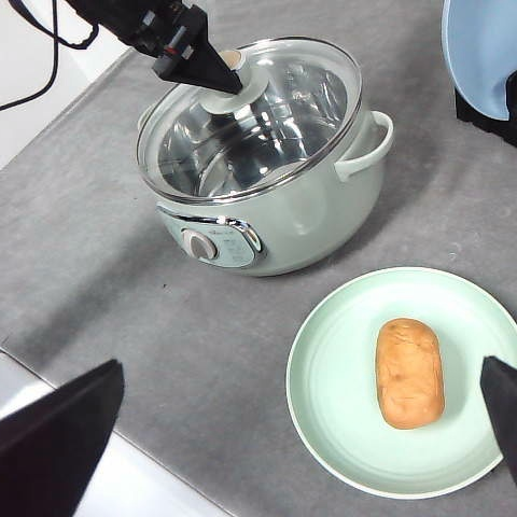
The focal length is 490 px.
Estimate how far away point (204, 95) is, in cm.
46.8
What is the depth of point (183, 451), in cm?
44.5
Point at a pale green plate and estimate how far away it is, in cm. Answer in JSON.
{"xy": [430, 460], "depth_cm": 37.4}
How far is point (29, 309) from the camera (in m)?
0.620
